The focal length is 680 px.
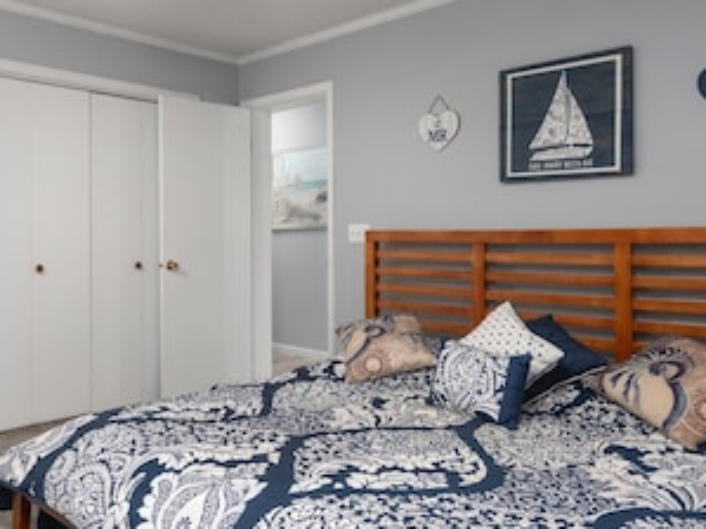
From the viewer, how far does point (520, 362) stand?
2.66 metres

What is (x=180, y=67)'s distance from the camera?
4.57m

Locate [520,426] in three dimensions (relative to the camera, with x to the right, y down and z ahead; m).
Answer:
(0.58, 0.57, 2.57)

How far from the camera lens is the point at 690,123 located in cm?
315

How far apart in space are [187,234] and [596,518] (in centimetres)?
334

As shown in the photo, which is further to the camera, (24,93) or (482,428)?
(24,93)

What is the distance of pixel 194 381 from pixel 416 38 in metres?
2.65

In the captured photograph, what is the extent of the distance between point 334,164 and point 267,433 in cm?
245

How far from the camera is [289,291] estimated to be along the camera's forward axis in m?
6.48

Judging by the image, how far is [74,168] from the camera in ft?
13.2

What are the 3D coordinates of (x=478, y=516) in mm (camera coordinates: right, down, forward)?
(276, 580, 1669)

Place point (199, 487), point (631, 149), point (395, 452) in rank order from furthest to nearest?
point (631, 149) → point (395, 452) → point (199, 487)

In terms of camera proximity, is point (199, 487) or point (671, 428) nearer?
point (199, 487)

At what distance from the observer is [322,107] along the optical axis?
6.14 m

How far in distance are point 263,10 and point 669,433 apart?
298cm

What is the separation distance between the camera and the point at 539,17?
3.53 meters

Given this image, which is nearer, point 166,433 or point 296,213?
point 166,433

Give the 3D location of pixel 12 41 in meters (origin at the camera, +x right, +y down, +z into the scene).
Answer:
(-1.96, -1.28, 3.60)

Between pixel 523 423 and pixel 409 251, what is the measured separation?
159cm

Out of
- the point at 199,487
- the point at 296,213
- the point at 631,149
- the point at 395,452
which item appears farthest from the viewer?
the point at 296,213

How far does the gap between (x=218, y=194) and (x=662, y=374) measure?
305 centimetres

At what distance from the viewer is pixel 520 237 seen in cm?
357

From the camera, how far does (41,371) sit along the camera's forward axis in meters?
3.89
